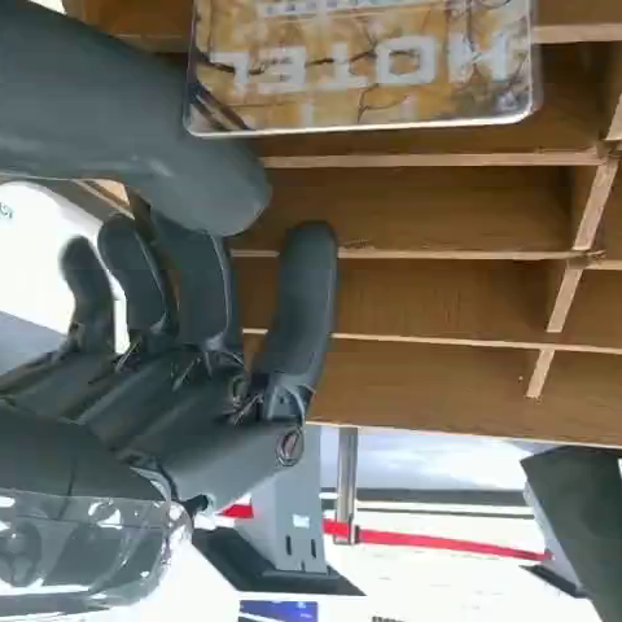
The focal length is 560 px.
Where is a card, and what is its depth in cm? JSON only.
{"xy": [359, 65], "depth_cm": 9.3}
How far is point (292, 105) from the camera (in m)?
0.095
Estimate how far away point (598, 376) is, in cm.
15.8
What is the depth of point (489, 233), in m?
0.127
